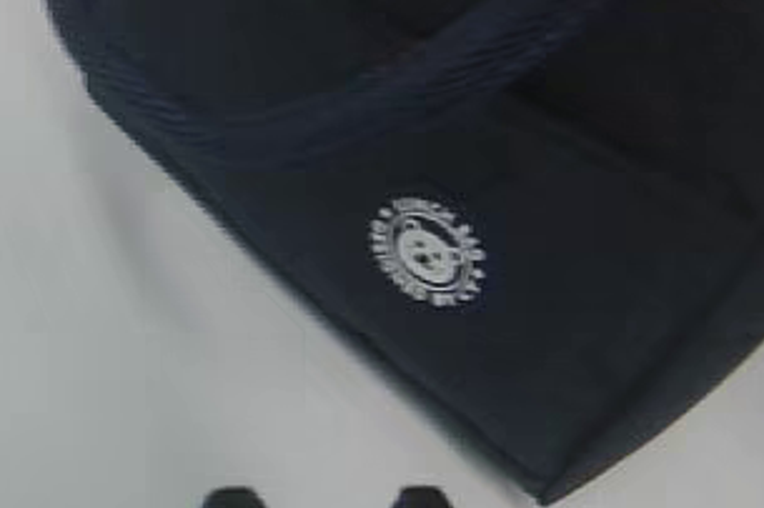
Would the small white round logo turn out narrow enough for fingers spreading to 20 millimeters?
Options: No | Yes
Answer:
No
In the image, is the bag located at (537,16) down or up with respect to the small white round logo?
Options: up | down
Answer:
up
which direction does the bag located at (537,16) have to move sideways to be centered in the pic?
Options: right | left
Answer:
left
